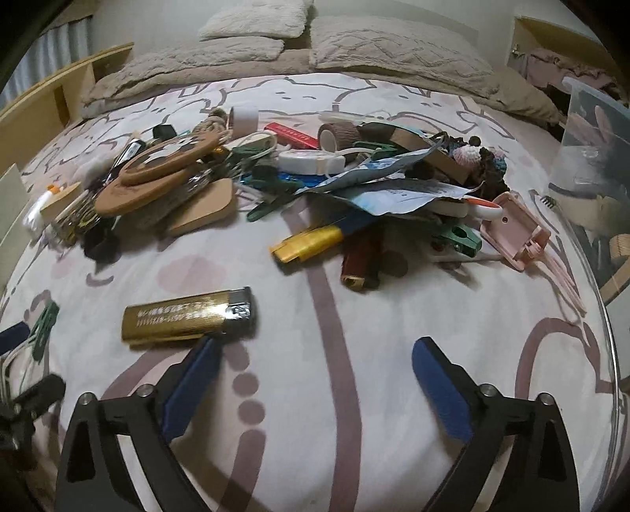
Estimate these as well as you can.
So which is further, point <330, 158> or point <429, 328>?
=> point <330, 158>
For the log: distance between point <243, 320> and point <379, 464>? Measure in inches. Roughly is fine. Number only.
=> 4
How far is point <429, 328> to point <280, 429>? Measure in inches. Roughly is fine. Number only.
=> 3
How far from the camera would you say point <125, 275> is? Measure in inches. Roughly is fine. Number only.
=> 5
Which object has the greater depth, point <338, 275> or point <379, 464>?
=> point <338, 275>
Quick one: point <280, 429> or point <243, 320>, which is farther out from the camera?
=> point <243, 320>
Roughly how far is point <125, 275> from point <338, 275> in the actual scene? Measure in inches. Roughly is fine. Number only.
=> 6
